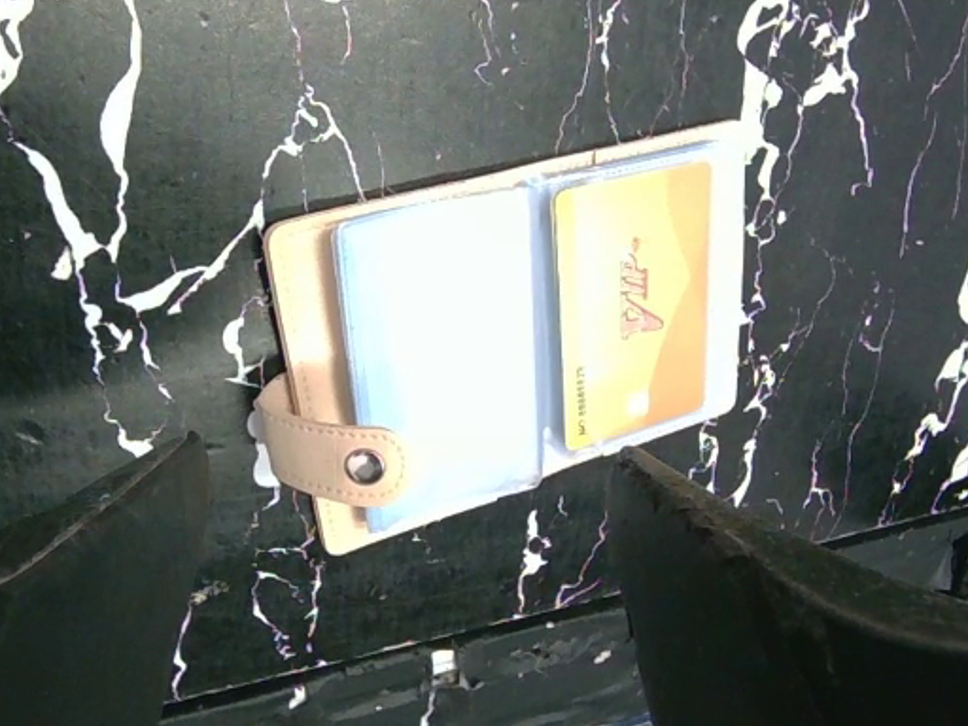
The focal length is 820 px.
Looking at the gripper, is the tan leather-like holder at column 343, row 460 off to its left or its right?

left

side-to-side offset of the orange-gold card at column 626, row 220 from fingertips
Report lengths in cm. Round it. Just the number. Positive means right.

7

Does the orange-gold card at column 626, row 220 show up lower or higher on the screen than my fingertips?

higher

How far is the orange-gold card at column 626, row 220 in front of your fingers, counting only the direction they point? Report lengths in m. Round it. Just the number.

0.10

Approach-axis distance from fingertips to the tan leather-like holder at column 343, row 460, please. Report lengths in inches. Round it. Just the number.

1

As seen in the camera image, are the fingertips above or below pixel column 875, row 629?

above

